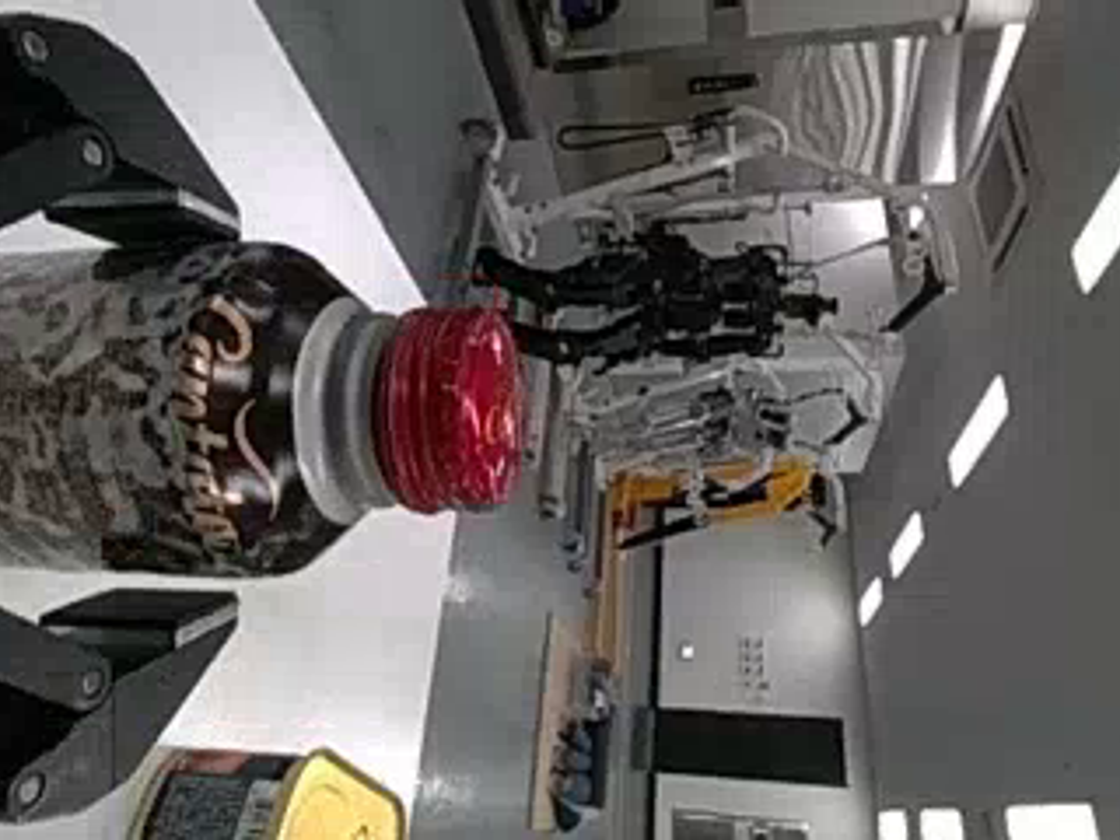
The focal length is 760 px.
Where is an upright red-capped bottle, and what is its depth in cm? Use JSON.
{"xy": [463, 414], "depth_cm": 14.0}
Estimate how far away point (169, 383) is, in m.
0.126
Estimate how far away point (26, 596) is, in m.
0.196
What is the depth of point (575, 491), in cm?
480.5
